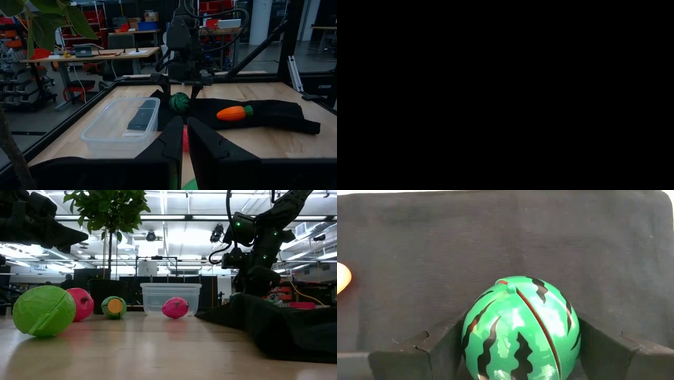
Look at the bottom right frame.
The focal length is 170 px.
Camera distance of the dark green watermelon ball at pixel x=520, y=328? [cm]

6.6

